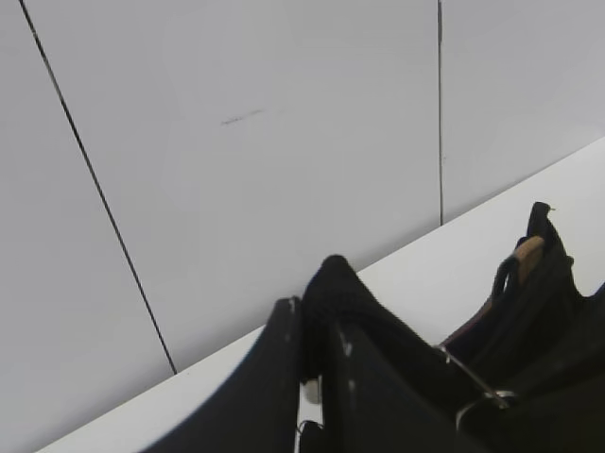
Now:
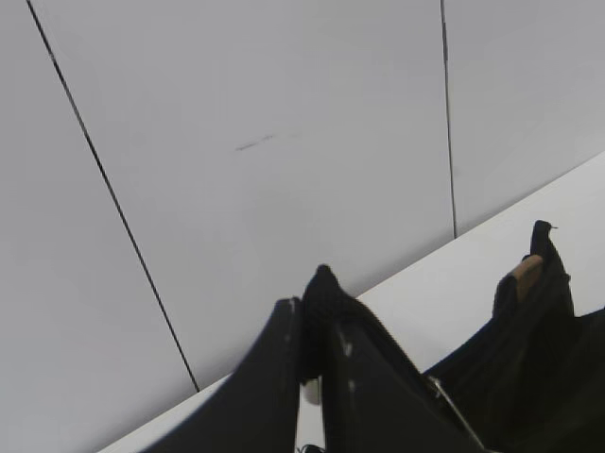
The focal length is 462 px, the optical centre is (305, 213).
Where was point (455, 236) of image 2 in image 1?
[441, 223]
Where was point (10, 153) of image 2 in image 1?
out of view
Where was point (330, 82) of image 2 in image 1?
[321, 57]
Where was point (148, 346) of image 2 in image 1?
[124, 328]
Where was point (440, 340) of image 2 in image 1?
[425, 326]
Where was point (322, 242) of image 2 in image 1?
[308, 224]
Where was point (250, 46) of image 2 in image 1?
[239, 13]
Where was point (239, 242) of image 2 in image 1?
[222, 221]
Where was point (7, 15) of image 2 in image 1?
out of view
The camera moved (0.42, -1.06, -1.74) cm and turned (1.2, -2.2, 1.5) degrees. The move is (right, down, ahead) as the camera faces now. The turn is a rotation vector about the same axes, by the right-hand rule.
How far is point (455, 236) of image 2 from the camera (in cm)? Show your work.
Same point in image 1: (441, 223)
Lens distortion: small
With the camera's turn undone = (441, 223) rotated by (-1.2, 2.2, -1.5) degrees = (461, 229)
Disparity in y = 229 − 236 = -7 px, too small to triangulate
Estimated depth ≈ 70.4 cm
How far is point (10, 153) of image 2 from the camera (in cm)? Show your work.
Same point in image 1: out of view, so can't triangulate
Estimated depth ≈ 37.3 cm
